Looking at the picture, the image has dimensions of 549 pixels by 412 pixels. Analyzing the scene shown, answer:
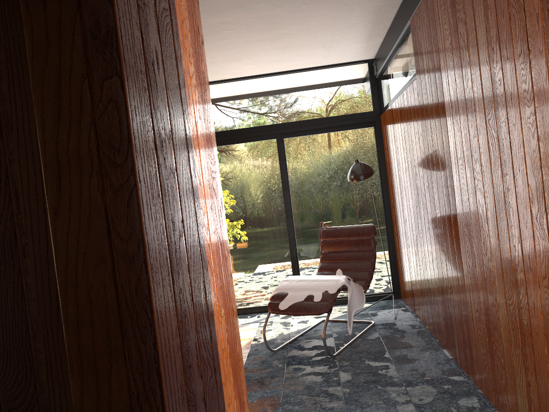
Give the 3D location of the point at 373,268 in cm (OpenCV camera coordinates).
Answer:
(91, 57, 436)

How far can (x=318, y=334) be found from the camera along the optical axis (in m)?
4.20

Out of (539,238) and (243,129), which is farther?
(243,129)

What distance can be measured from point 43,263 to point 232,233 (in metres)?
3.85

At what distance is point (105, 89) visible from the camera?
75cm

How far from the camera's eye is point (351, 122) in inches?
200

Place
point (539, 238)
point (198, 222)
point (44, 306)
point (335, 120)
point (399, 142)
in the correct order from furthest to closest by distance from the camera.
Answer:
point (335, 120) > point (399, 142) > point (539, 238) > point (44, 306) > point (198, 222)

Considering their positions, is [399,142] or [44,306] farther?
[399,142]

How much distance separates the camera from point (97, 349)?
76 centimetres

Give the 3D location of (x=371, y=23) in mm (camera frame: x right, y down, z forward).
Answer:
(807, -1509, 3942)

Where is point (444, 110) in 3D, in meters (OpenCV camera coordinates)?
(1.00, -0.56, 2.80)

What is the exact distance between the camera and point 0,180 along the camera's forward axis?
139 centimetres

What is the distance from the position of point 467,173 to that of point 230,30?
84.9 inches

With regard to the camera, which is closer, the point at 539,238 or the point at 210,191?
the point at 210,191

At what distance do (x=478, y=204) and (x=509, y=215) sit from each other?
14.5 inches

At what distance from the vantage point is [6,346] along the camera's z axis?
1.40 m

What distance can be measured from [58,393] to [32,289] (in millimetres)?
315

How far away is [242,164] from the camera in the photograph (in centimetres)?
520

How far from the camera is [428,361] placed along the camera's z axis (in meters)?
3.29

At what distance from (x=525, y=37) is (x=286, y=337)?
3.17 metres

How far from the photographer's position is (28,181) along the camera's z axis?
1.38 m

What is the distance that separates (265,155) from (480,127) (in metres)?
3.11

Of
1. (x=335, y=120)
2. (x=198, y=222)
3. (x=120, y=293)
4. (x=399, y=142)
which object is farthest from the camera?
(x=335, y=120)
